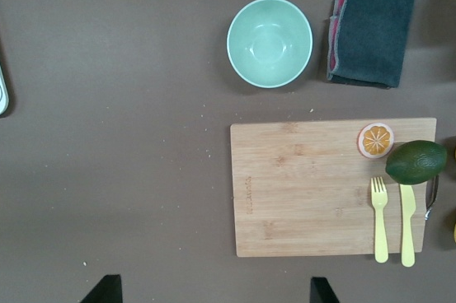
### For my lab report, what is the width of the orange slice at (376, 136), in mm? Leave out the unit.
56

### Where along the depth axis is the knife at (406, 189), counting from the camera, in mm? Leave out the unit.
528

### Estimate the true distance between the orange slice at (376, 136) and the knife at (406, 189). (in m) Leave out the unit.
0.107

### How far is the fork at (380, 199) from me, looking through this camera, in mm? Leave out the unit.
525

